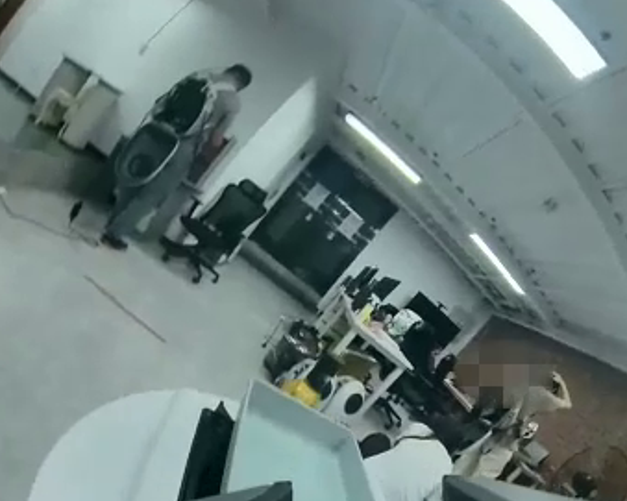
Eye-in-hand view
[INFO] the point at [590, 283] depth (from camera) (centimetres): 226
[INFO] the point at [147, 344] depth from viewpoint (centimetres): 145
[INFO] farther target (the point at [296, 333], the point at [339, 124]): point at [339, 124]
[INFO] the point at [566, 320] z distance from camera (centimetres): 307
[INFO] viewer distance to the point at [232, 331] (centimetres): 228
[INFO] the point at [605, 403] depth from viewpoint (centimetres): 174
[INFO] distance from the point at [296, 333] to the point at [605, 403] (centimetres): 354
